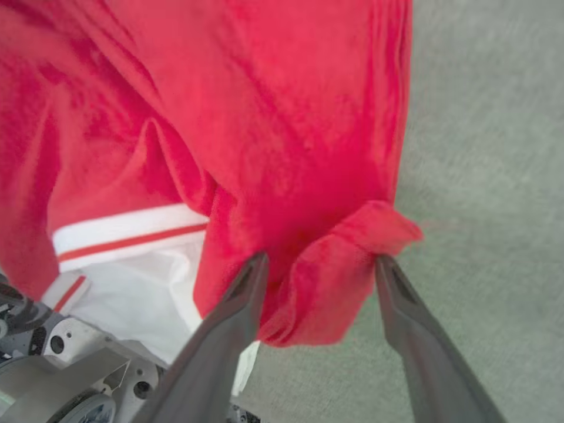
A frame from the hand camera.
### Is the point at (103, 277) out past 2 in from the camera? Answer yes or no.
Yes.

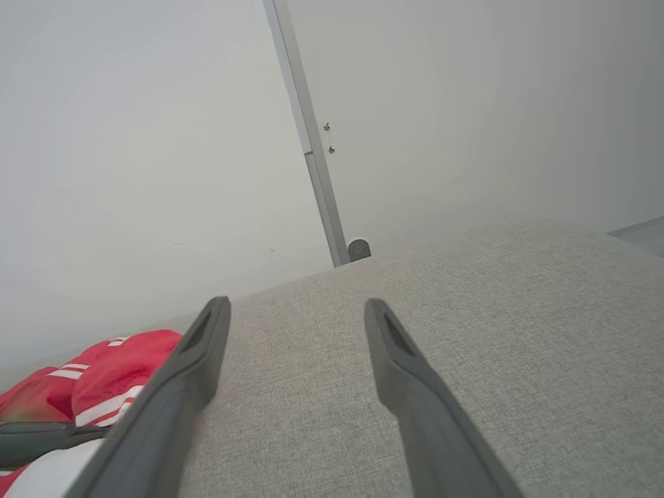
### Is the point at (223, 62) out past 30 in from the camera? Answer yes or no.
No.

